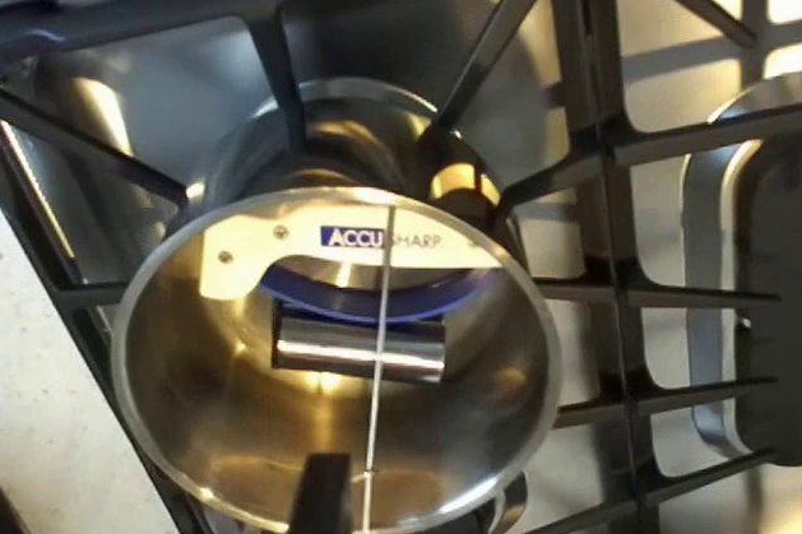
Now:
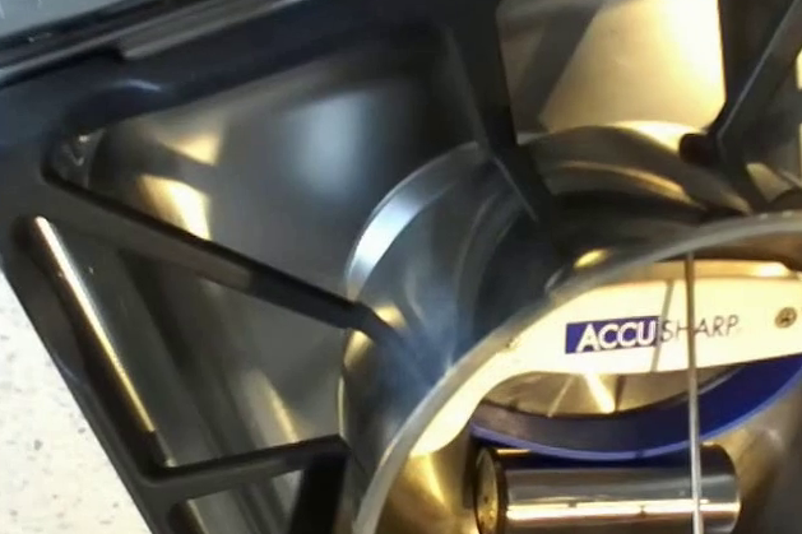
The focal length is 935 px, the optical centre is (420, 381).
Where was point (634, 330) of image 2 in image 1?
[367, 236]
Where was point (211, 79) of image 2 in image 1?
[93, 37]
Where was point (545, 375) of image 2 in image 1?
[312, 258]
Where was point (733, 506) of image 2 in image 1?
[439, 364]
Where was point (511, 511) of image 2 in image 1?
[281, 345]
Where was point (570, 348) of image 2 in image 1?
[324, 242]
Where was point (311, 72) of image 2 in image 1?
[179, 28]
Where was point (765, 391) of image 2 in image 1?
[466, 290]
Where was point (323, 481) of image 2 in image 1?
on the gripper
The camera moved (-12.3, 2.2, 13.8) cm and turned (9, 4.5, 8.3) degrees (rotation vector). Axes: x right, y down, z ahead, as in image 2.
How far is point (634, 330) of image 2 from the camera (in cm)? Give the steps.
Match in image 1: (367, 236)
Lens distortion: small
Without the rotation = (367, 236) rotated by (-9, -4.5, -8.3) degrees = (284, 397)
Parallax in x = 284 - 634 = -350 px
Pixels from centre = 284 - 420 = -136 px
Depth = (focal length · move right - pixels from centre · move ahead) / parallax = (935 · (-12.3) - (-136) · 13.8) / (-350) = (-11500.5 - (-1876.8)) / (-350) = -9623.7 / (-350) = 27.5 cm
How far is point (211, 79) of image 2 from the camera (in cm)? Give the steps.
Match in image 1: (93, 37)
Lens distortion: small
Without the rotation = (93, 37) rotated by (-9, -4.5, -8.3) degrees = (-13, 242)
Parallax in x = -13 - 211 = -224 px
Pixels from centre = -13 - 420 = -433 px
Depth = (focal length · move right - pixels from centre · move ahead) / parallax = (935 · (-12.3) - (-433) · 13.8) / (-224) = (-11500.5 - (-5975.4)) / (-224) = -5525.1 / (-224) = 24.7 cm
